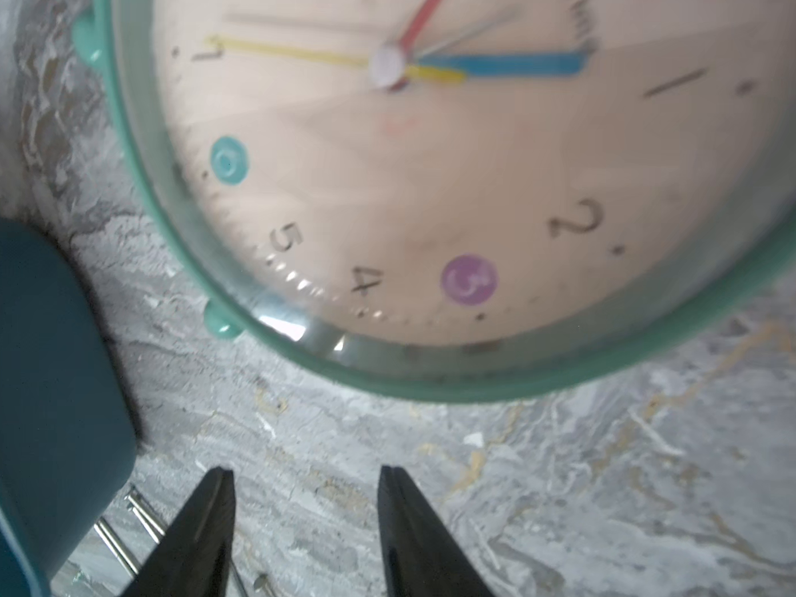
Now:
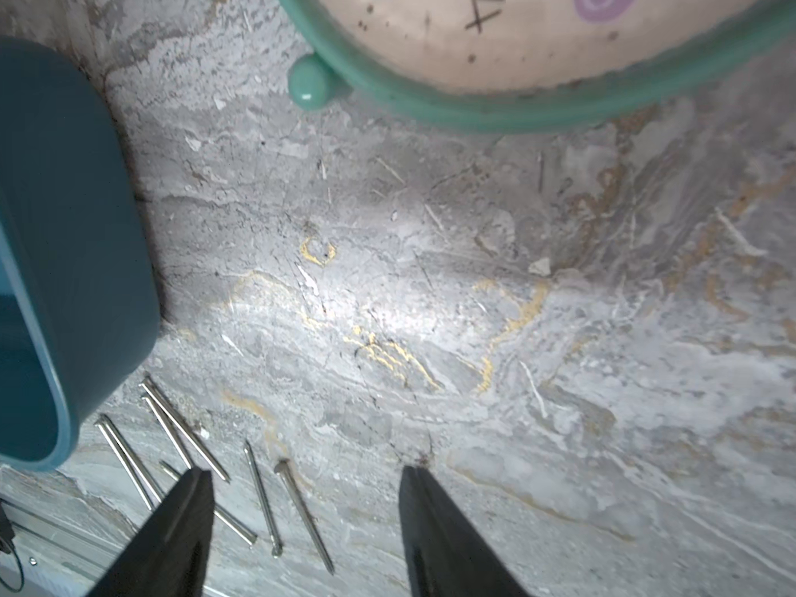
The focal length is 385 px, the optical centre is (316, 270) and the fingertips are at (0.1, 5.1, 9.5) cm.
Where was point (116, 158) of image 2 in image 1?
[84, 310]
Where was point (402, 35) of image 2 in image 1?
[299, 288]
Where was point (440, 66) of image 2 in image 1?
[335, 315]
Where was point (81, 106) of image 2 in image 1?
[45, 280]
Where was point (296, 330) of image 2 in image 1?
[260, 466]
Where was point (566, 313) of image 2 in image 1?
[504, 482]
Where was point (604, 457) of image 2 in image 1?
out of view
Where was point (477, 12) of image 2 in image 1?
[360, 280]
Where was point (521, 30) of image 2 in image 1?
[399, 299]
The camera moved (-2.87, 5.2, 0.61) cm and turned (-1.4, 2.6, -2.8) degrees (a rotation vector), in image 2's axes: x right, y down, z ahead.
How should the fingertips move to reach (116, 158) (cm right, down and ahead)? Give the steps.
Match in image 1: (84, 310)
Lens distortion: small, but non-square pixels can throw off triangulation
Depth ≈ 15.8 cm
Right of the camera ≈ -8.2 cm
Down from the camera ≈ -4.3 cm
Offset = (right, down, depth) − fingertips = (-8.2, -4.3, 15.8) − (0.1, 5.1, 9.5) = (-8.3, -9.4, 6.3) cm
Is that point where the fingertips would close? no
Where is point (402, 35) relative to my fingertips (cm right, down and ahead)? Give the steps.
Match in image 1: (299, 288)
Lens distortion: small
Without the rotation = (299, 288) rotated by (1.4, -2.6, 2.8) degrees = (281, 277)
Parallax in y = 277 − 35 = 242 px
Pixels from centre = 277 − 270 = 7 px
Depth = (focal length × move down − pixels from centre × move ahead) / parallax = (385 × 5.2 − 7 × 0.61) / 242 = (2002 − 4.27) / 242 = 1997.73 / 242 = 8.3 cm
Right of the camera ≈ 1.9 cm
Down from the camera ≈ -4.7 cm
Offset = (right, down, depth) − fingertips = (1.9, -4.7, 8.3) − (0.1, 5.1, 9.5) = (1.8, -9.8, -1.2) cm
Is that point where the fingertips would close? no
